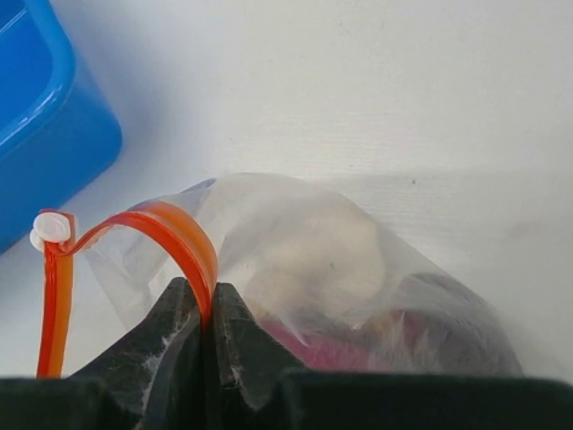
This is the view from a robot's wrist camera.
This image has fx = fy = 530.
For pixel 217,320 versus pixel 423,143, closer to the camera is pixel 217,320.
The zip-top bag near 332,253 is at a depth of 37.1 cm.
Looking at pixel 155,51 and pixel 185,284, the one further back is pixel 155,51.
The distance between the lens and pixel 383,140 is 39.0 cm.
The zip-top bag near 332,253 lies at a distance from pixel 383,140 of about 9.0 cm.
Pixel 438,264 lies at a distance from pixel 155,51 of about 31.2 cm.
